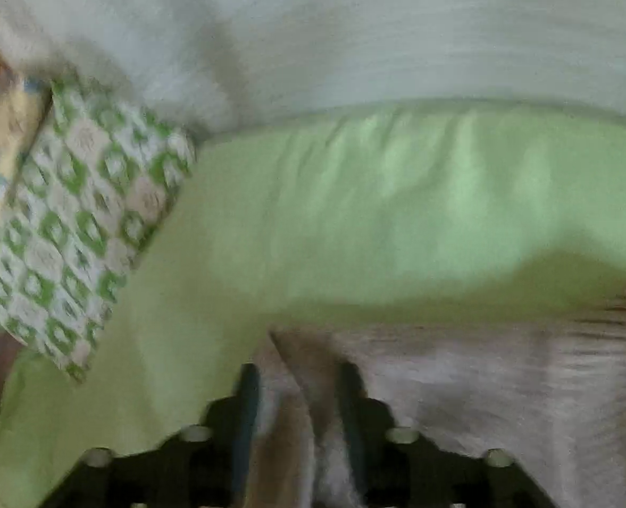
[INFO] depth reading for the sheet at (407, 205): 5.9 in
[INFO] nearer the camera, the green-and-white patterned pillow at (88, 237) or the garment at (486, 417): the garment
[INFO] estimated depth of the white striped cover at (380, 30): 5.1 in
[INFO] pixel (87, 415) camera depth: 11.8 in
